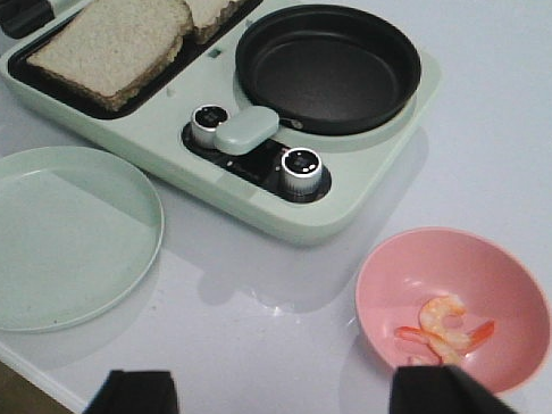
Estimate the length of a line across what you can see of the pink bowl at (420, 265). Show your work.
True size: about 13.3 cm
Edge pixels: (356, 282), (551, 330)
Size in pixels = sqrt((551 - 356)^2 + (330 - 282)^2) = 201 px
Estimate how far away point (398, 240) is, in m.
0.413
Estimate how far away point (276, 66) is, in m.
0.521
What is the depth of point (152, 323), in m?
0.430
